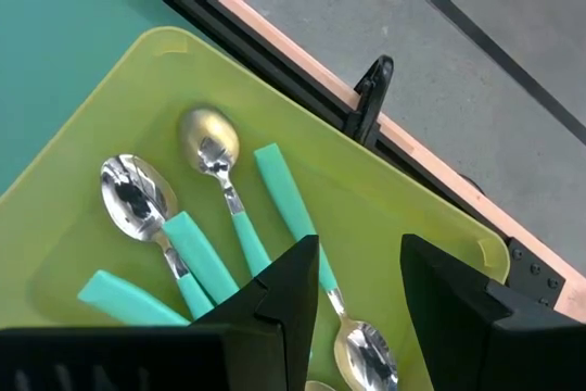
The end-effector-frame vertical offset from the gripper line to the teal handle seen at [111, 293] comes out to 6 centimeters down.
From the fingertips, the distance to the silver spoon seen at [139, 199] comes to 16 centimeters.
Seen from the wrist camera, the pale-handled spoon seen at [366, 364] sits off the gripper axis vertically, at 13 centimeters down.
Aligning the TCP with the teal handle seen at [111, 293] requires a shift to the left.
